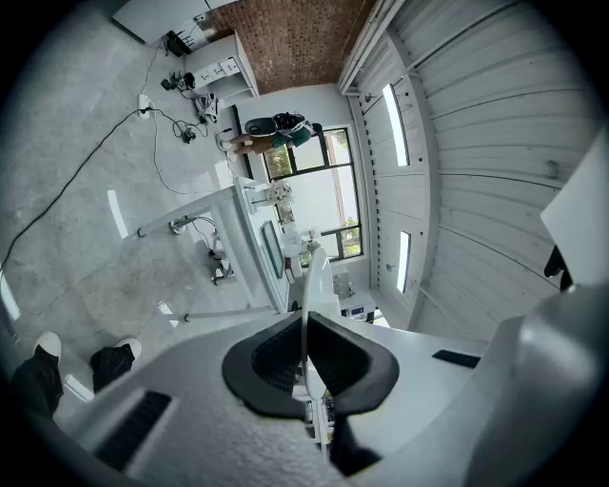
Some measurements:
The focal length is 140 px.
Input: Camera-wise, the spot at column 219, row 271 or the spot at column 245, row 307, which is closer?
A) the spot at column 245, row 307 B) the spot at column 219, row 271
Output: B)
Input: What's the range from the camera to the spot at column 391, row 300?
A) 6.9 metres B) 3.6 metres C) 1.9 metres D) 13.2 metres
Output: B)
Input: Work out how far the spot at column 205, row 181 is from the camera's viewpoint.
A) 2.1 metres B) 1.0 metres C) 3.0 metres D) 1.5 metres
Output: D)
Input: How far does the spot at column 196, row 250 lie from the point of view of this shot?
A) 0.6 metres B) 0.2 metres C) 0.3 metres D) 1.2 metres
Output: D)
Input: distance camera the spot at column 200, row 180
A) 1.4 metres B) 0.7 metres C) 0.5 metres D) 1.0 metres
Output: A)
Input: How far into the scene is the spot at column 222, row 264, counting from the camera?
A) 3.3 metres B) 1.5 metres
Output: B)
